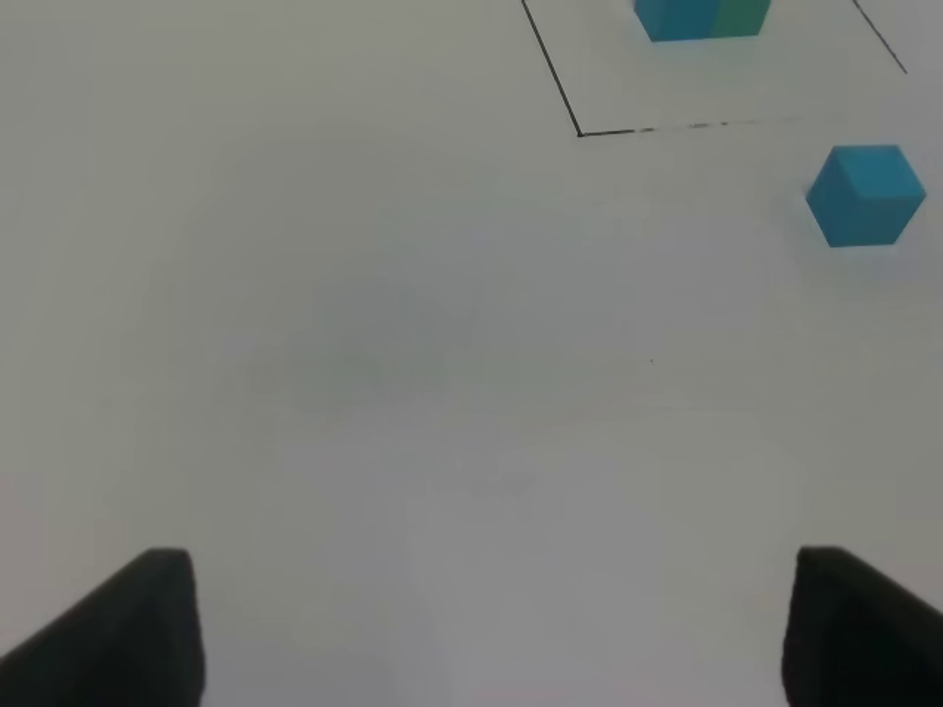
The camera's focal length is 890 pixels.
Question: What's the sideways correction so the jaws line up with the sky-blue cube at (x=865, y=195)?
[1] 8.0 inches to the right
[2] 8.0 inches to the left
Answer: 1

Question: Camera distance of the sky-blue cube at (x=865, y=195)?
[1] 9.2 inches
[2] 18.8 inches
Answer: 2

